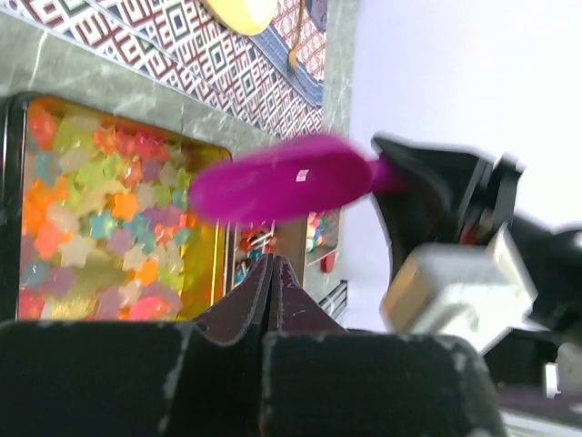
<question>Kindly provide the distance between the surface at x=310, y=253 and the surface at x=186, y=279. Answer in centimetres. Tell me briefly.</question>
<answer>Looks like 31.8 centimetres.</answer>
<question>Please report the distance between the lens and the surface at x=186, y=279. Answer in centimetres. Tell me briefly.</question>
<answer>Estimated at 32.8 centimetres.</answer>
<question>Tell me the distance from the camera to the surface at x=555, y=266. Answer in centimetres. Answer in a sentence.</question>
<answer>I'd estimate 18.9 centimetres.</answer>
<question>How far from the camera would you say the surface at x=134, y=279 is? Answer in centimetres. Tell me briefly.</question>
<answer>Somewhere near 27.5 centimetres.</answer>
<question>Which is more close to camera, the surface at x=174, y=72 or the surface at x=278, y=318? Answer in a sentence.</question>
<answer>The closer one is the surface at x=278, y=318.</answer>
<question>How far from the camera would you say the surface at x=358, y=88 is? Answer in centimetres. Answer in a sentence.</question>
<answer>I'd say 88.7 centimetres.</answer>
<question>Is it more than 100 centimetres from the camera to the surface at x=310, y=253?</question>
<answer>nope</answer>
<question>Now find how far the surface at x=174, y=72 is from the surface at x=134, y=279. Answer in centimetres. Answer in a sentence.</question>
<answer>I'd say 17.9 centimetres.</answer>
